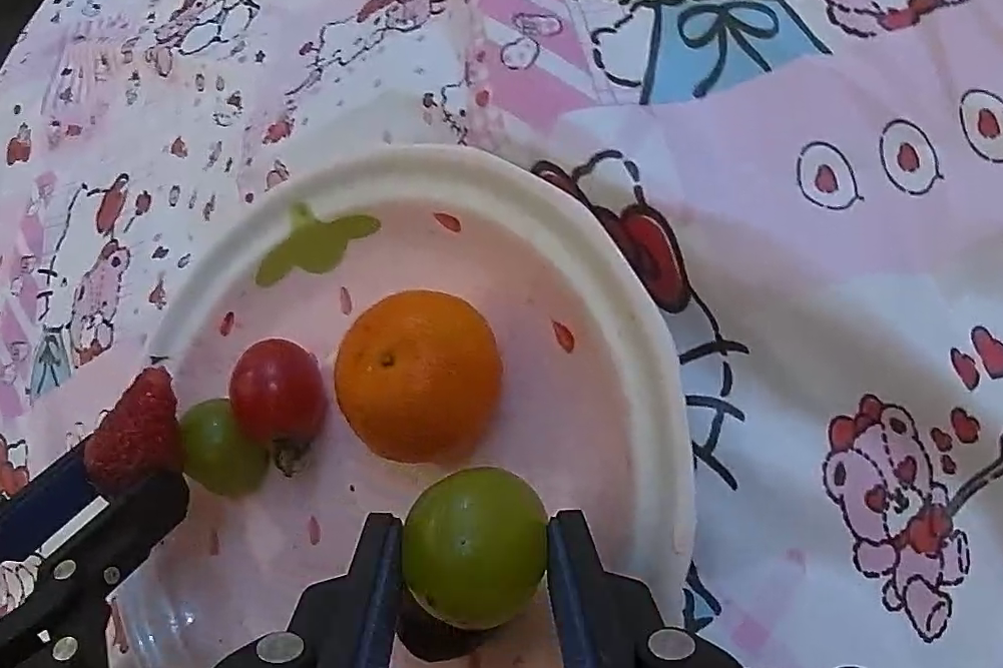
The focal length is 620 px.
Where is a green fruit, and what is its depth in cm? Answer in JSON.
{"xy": [474, 545], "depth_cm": 11.4}
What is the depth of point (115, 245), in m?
0.254
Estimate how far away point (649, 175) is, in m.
0.127
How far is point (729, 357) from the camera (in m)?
0.128
